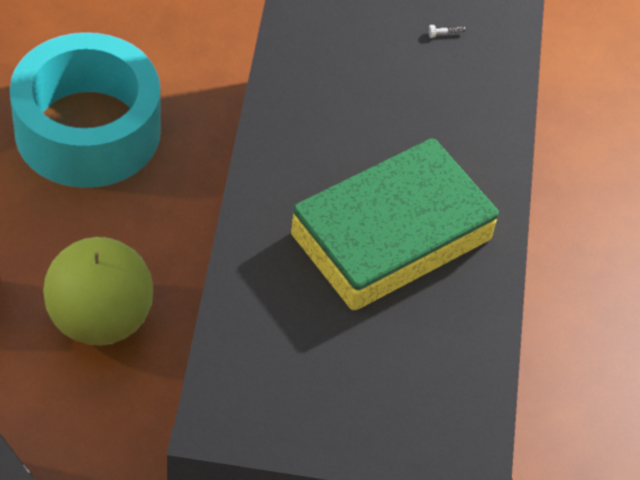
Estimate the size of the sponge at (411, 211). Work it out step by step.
Actual span: about 9.6 cm
Opposite edges: (315, 262), (471, 180)
Span in the image = sqrt((471 - 315)^2 + (262 - 180)^2) = 176 px
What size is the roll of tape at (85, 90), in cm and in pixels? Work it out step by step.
Actual span: about 11.7 cm
Opposite edges: (85, 33), (85, 187)
Span in the image = 187 - 33 = 154 px
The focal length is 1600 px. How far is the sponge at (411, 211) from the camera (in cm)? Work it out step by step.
Distance from the camera = focal length * actual span / span in the image = 1600 * 9.6 / 176 = 87.3 cm
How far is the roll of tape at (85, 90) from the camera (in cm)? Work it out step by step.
Distance from the camera = focal length * actual span / span in the image = 1600 * 11.7 / 154 = 121.6 cm
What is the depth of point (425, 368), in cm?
81.7
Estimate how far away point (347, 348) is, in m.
0.821
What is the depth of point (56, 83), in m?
1.190
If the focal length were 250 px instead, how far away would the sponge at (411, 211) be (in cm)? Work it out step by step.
Distance from the camera = focal length * actual span / span in the image = 250 * 9.6 / 176 = 13.6 cm
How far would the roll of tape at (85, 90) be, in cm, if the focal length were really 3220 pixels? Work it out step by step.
Distance from the camera = focal length * actual span / span in the image = 3220 * 11.7 / 154 = 244.6 cm
